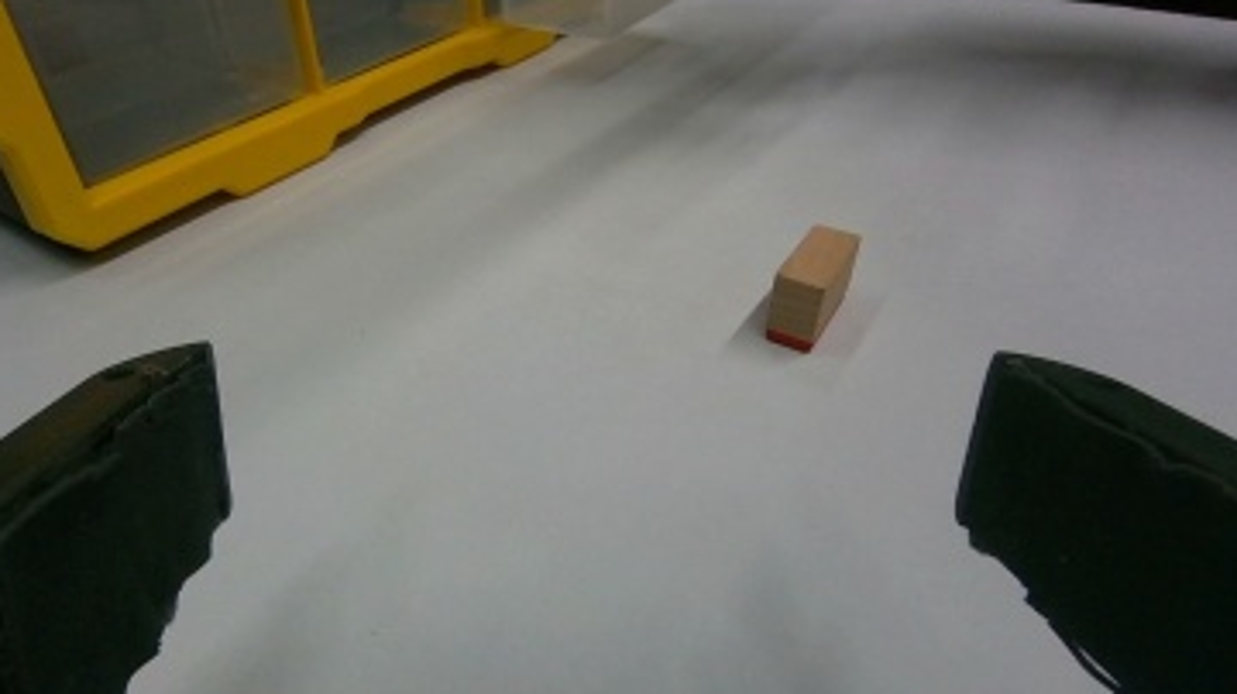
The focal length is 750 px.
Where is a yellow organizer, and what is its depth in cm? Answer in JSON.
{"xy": [156, 77], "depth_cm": 28.7}
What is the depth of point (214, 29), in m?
0.298
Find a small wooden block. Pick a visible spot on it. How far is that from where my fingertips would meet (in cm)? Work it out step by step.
Where the fingertips would meet: at (586, 397), depth: about 11.4 cm
Small wooden block: at (812, 276), depth: about 21.7 cm
Ahead = object depth - fingertip depth = 21.7 - 11.4 = 10.3 cm
Right of the fingertips: about 7.5 cm
Down from the fingertips: about -2.8 cm
Total distance = sqrt(ahead^2 + right^2 + down^2) = sqrt(10.3^2 + 7.5^2 + (-2.8)^2) = 13.0 cm
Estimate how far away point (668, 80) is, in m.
0.415
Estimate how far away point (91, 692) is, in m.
0.065
